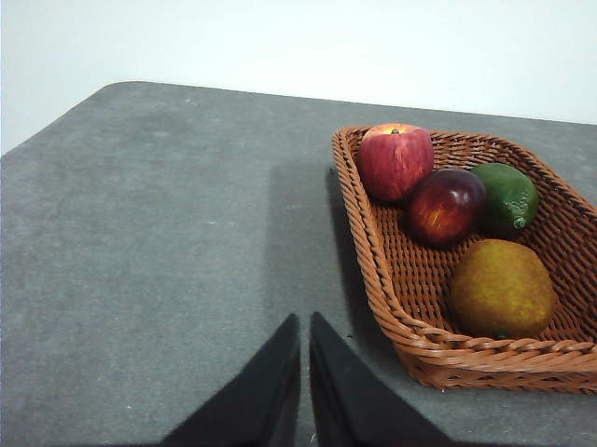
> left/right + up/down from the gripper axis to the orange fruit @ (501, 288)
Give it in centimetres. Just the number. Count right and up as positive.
11.4, -5.2
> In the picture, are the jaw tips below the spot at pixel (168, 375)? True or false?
false
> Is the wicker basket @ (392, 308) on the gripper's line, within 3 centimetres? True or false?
false
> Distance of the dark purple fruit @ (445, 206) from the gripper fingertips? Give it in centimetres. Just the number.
23.1
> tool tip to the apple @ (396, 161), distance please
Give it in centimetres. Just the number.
26.9
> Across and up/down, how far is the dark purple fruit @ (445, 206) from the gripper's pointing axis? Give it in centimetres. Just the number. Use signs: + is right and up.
10.5, -3.0
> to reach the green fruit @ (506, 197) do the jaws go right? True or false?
true
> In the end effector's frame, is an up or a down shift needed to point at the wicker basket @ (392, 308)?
down
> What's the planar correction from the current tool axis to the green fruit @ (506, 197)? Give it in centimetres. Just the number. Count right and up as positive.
16.2, -3.0
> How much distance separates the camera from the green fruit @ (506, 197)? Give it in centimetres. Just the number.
34.7
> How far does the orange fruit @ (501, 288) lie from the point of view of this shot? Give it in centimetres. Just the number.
25.0
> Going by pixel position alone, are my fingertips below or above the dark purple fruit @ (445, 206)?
below
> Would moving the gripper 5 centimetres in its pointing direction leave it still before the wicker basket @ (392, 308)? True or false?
true
